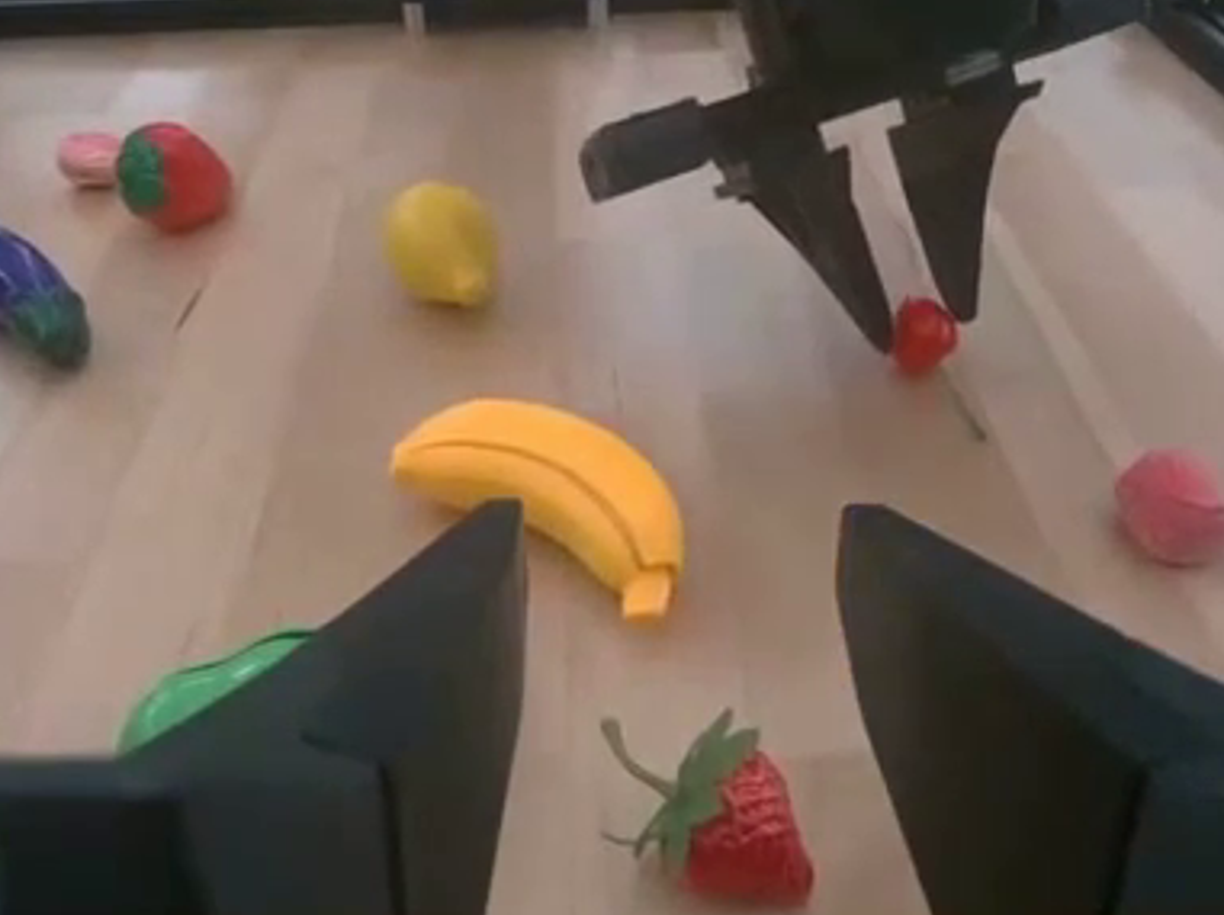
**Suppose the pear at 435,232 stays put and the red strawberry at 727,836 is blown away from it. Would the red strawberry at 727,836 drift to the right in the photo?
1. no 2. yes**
2

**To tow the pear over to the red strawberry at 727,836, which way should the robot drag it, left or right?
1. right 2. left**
1

